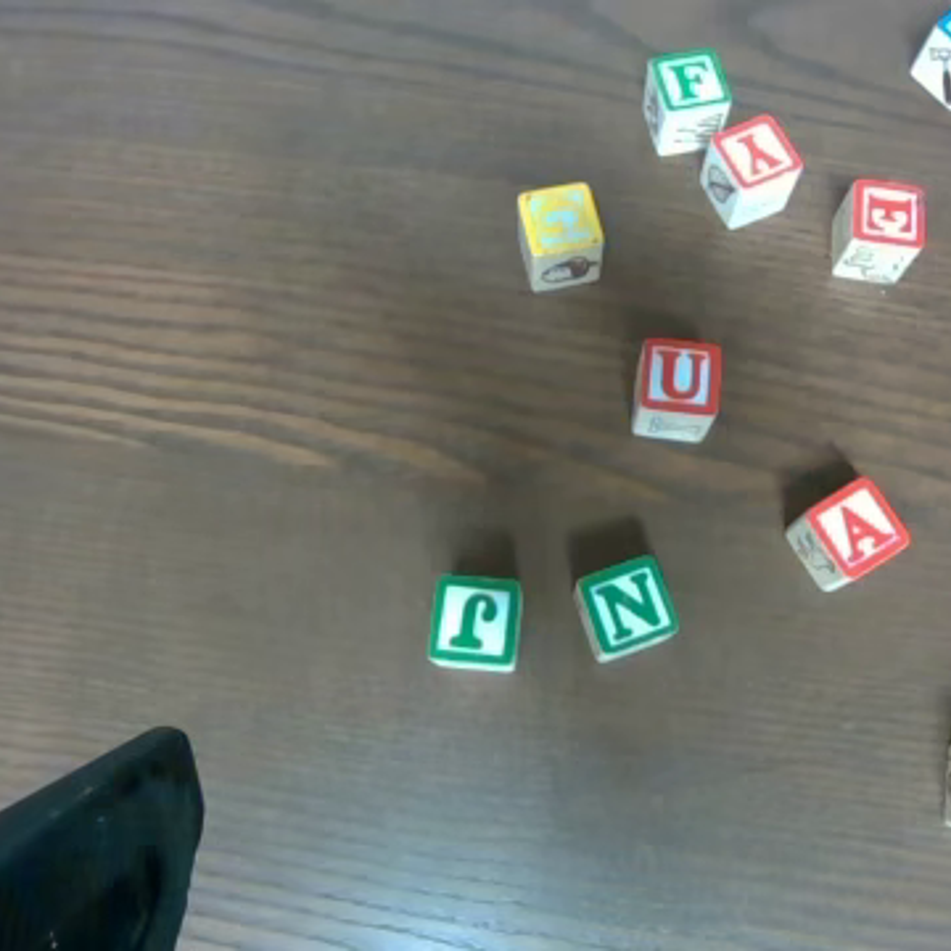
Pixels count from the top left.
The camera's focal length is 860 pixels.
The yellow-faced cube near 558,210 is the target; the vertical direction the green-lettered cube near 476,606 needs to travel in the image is up.
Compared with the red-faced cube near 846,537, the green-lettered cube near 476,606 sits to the left in the photo.
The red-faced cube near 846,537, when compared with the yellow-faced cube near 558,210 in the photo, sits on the right.
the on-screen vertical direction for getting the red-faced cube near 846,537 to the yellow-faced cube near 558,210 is up
